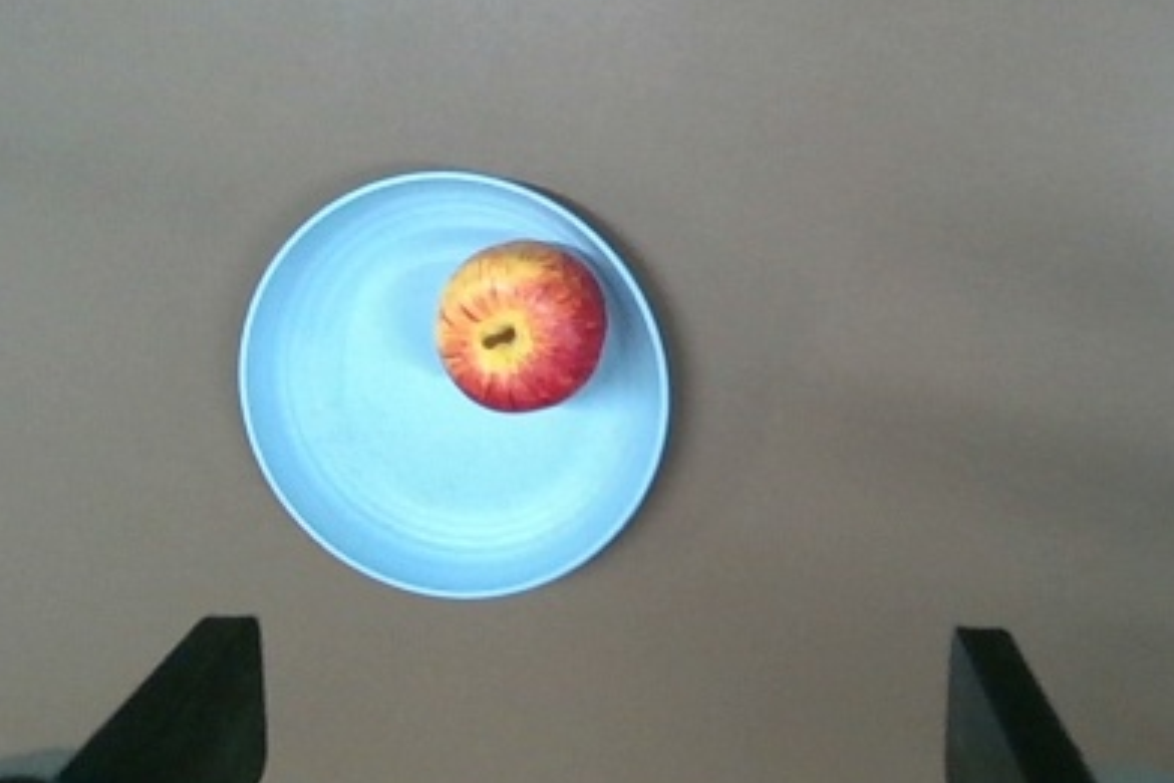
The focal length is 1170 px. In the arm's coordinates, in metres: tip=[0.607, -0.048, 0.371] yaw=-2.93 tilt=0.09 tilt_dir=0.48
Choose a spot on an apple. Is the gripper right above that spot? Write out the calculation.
Apple: pixel (525, 326)
Where the gripper would land: (729, 296)
Error right in the picture ≈ -0.082 m
Error up in the picture ≈ -0.003 m
Picture right, in the arm's axes = (cos(yaw), sin(yaw)) = (cos(-2.93), sin(-2.93)) = (-0.978, -0.210)
Picture up, in the arm's axes = (-sin(yaw), cos(yaw)) = (0.210, -0.978)
Move = error right · picture right + error up · picture up = -0.082 · (-0.978, -0.210) + (-0.003) · (0.210, -0.978) = (0.080, 0.020) m
Goal = tip + move = (0.607, -0.048) + (0.080, 0.020) = (0.687, -0.028) m
Length of the move = √(0.080² + 0.020²) = 0.082 m
Lined up (within 0.02 m)? 0.082 ≥ 0.02, so no
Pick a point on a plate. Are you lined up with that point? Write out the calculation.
Plate: pixel (386, 456)
Where the gripper would land: (729, 296)
Error right in the picture ≈ -0.166 m
Error up in the picture ≈ -0.076 m
Picture right, in the arm's axes = (cos(yaw), sin(yaw)) = (cos(-2.93), sin(-2.93)) = (-0.978, -0.210)
Picture up, in the arm's axes = (-sin(yaw), cos(yaw)) = (0.210, -0.978)
Move = error right · picture right + error up · picture up = -0.166 · (-0.978, -0.210) + (-0.076) · (0.210, -0.978) = (0.146, 0.109) m
Goal = tip + move = (0.607, -0.048) + (0.146, 0.109) = (0.753, 0.061) m
Length of the move = √(0.146² + 0.109²) = 0.182 m
Lined up (within 0.02 m)? 0.182 ≥ 0.02, so no
